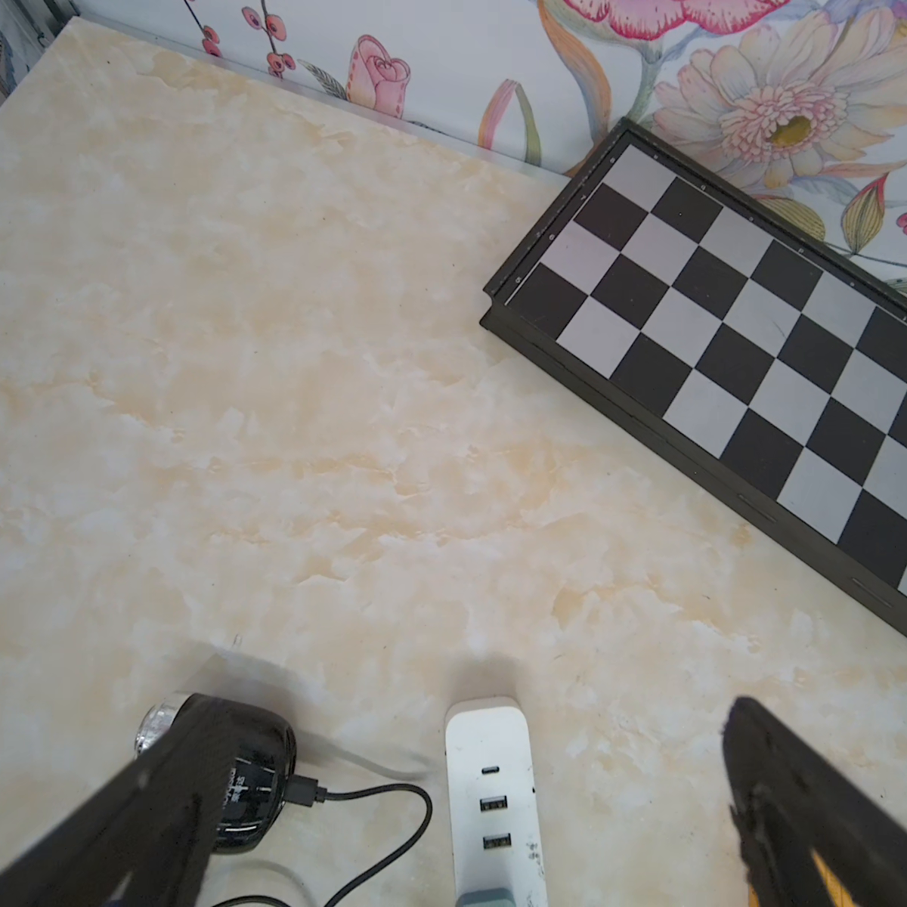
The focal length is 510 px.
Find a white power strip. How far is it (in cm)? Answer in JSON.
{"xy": [489, 785], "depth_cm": 23.4}
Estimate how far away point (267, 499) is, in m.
0.29
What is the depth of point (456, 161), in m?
0.36
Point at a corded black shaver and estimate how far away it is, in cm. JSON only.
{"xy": [256, 753], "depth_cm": 22.9}
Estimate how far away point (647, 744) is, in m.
0.27
